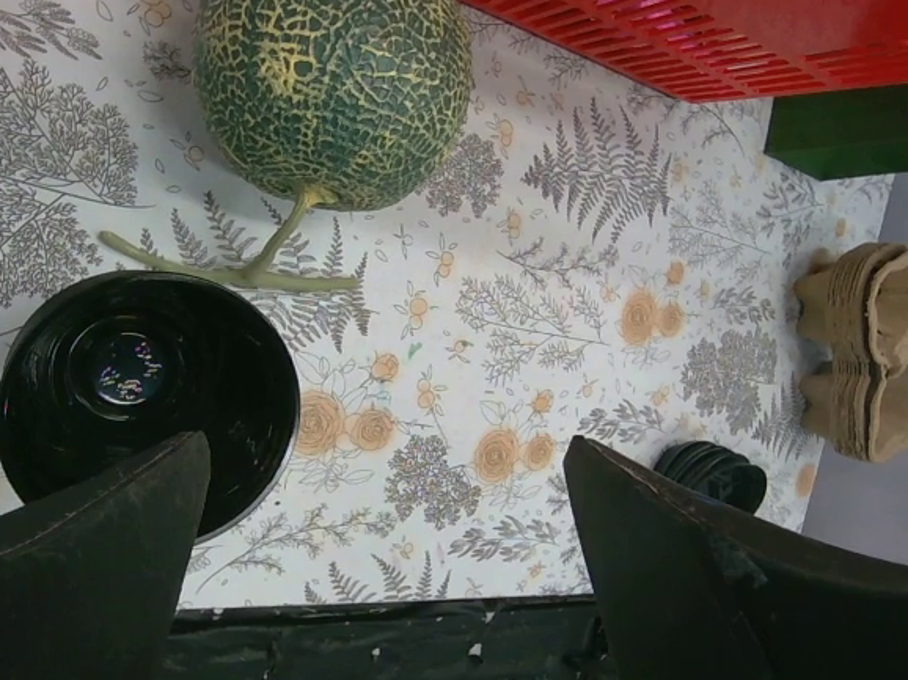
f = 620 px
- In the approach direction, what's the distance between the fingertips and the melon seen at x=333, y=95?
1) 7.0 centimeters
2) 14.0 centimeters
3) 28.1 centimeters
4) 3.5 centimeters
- 2)
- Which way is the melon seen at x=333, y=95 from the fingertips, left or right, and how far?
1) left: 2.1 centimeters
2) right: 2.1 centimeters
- 1)
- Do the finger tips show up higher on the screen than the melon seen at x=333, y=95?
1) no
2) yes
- 1)
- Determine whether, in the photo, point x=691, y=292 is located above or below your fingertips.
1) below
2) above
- 2)
